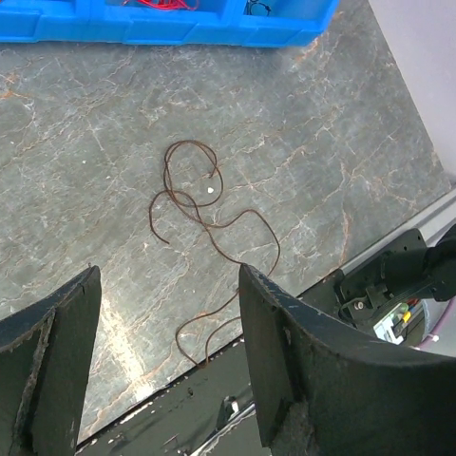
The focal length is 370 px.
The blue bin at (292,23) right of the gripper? Yes
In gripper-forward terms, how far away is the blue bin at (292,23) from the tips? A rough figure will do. That'd be 0.38 meters.
